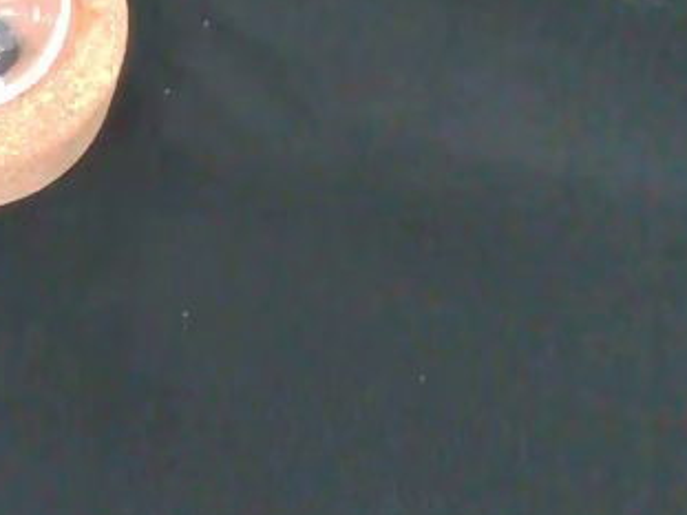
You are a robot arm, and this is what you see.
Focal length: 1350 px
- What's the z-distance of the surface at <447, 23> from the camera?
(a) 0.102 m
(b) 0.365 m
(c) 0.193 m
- b
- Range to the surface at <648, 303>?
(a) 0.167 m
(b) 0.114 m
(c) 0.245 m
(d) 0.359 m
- d
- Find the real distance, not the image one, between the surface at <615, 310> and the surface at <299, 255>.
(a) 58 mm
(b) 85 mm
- b
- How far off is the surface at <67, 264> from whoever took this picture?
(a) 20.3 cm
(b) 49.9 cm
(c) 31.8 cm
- c
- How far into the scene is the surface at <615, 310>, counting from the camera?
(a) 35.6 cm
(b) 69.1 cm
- a
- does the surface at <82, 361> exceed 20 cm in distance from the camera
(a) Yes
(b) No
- a
